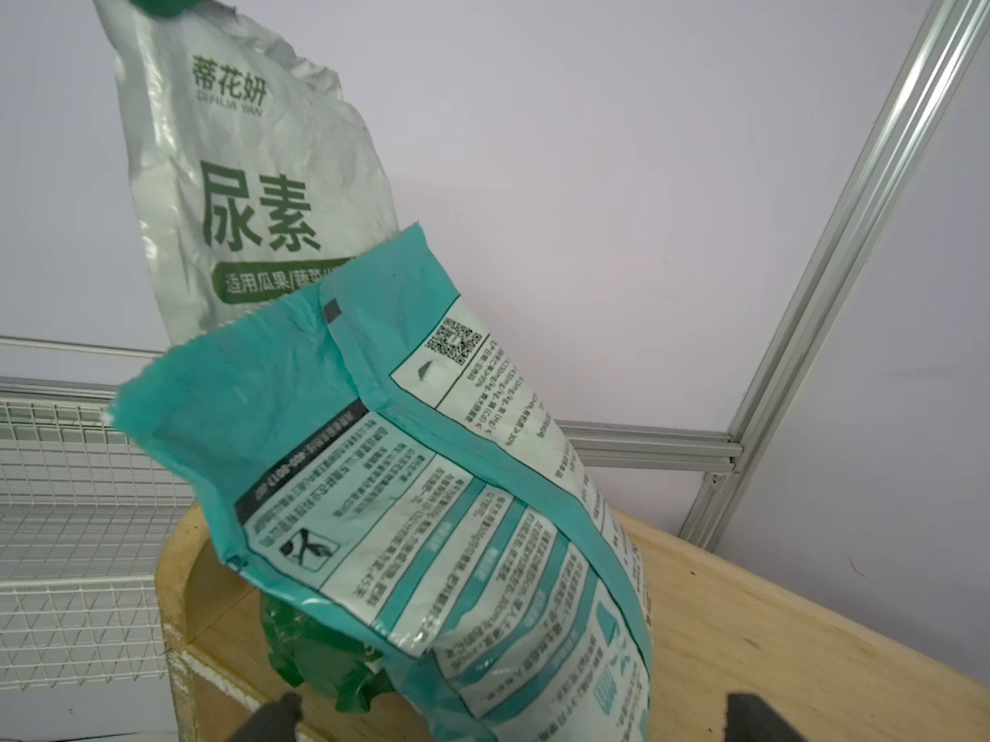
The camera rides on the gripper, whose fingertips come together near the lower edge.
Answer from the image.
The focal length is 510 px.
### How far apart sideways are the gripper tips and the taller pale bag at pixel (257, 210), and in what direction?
Left by 78 mm

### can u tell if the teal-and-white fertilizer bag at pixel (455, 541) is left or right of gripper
Left

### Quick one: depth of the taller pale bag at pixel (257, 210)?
158 mm

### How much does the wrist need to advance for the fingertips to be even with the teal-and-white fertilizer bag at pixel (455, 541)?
50 mm

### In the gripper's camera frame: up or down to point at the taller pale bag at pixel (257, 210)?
Up

